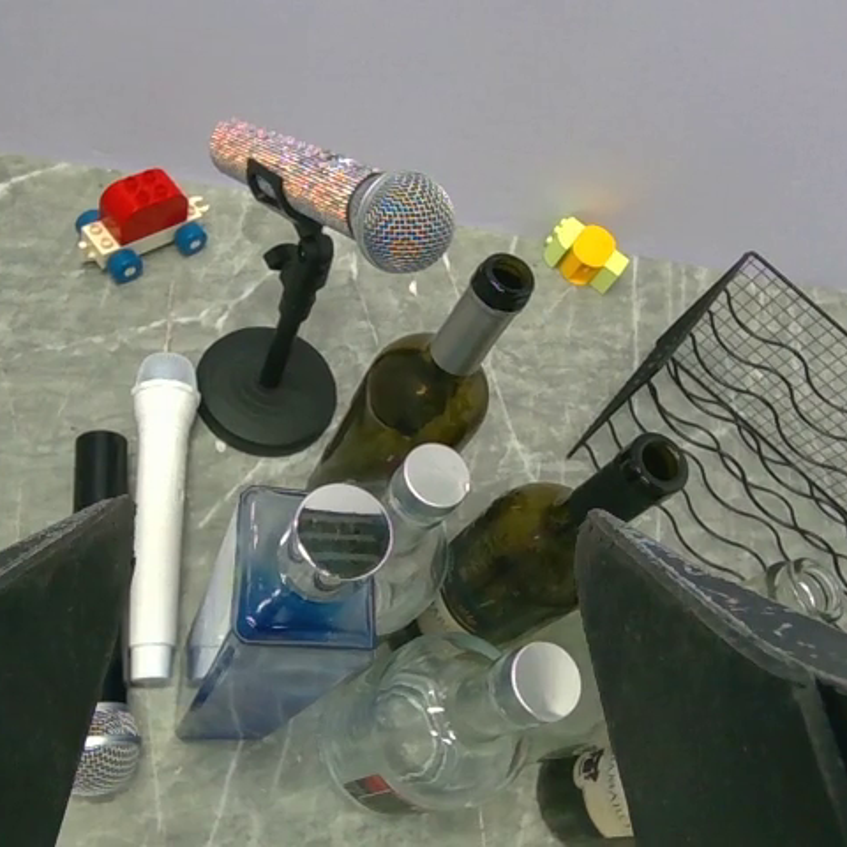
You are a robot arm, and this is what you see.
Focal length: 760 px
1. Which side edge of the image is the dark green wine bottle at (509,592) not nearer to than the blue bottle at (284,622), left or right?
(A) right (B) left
(B)
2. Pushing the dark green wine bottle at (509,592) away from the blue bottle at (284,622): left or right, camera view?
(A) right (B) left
(A)
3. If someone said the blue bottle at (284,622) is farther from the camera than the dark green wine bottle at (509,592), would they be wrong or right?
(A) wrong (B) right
(A)
